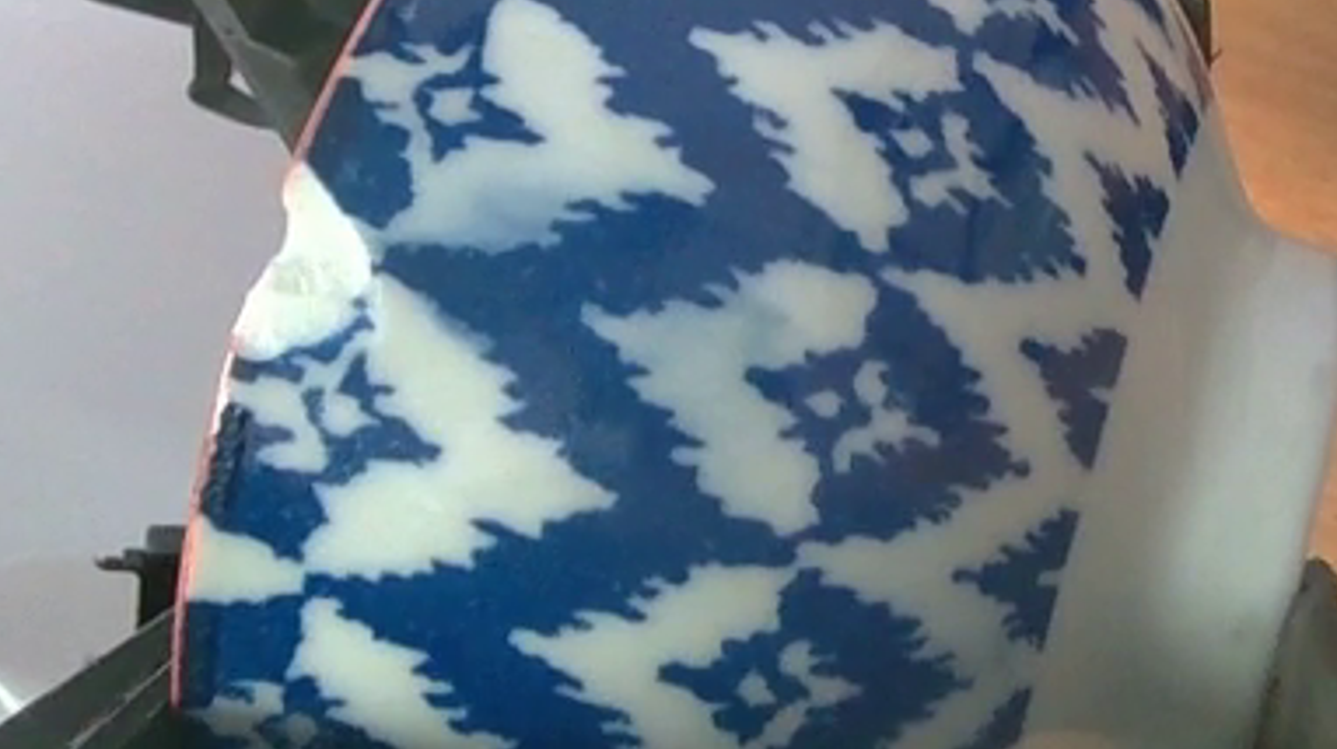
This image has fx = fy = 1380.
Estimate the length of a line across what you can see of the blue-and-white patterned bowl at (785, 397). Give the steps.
Physical span: about 6.5 cm
Edge pixels: (256, 294), (1291, 596)
Span in the image = sqrt((1291 - 256)^2 + (596 - 294)^2) = 1078 px
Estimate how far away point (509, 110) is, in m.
0.076
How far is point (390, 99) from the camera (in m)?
0.076
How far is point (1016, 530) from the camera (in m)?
0.078
